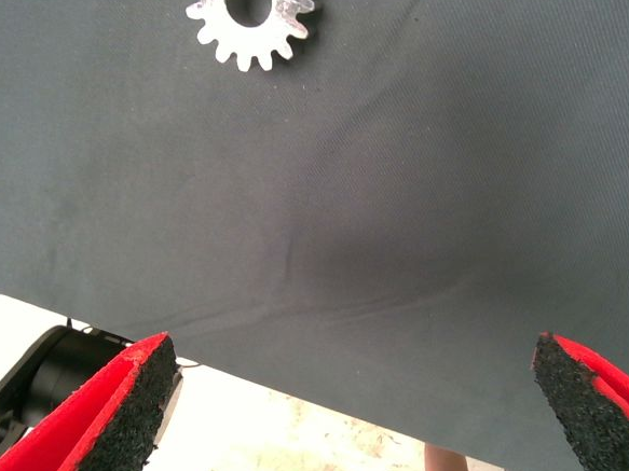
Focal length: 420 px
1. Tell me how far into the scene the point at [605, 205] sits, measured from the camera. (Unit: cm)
Depth: 17.6 centimetres.
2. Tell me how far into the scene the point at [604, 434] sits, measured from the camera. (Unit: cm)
Depth: 7.3 centimetres.
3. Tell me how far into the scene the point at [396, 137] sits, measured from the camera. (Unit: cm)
Depth: 17.3 centimetres.
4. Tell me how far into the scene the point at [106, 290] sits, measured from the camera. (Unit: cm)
Depth: 23.0 centimetres.
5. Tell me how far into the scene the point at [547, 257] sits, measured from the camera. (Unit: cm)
Depth: 19.0 centimetres.
